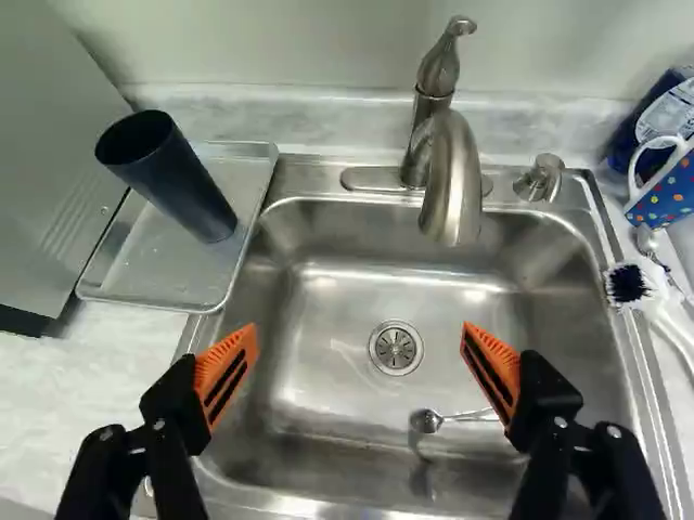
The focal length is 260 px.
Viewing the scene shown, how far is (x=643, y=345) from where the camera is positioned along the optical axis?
0.330 m

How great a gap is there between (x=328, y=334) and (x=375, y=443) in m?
0.220

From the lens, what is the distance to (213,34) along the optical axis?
1.225ft

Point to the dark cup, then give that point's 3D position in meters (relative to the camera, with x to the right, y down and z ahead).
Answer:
[171, 176], at (-0.211, -0.108, 0.293)

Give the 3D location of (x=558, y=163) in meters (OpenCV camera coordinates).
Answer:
(0.302, -0.161, 0.384)

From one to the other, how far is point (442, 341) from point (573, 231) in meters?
0.304

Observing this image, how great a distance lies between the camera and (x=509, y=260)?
20.39 inches

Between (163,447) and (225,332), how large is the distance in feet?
0.998

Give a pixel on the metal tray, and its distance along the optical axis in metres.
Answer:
(152, 269), 0.400 metres

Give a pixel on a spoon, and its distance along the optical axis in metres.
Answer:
(426, 421), 0.484 metres

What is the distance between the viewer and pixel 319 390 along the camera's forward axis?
0.514 m

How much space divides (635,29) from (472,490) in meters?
0.679

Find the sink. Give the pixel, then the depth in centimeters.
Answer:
(316,356), 54.1 centimeters

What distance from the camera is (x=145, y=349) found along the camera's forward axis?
1.152ft

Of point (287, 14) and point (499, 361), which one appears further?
point (287, 14)

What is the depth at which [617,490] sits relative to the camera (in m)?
0.080

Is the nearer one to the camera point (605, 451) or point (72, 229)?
point (605, 451)

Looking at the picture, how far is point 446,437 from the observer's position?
470 millimetres

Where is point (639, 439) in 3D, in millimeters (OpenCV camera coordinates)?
(331, 198, 290)

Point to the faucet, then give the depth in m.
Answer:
[451, 173], 0.203 m

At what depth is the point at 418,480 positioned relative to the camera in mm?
400

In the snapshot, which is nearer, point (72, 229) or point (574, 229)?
point (72, 229)
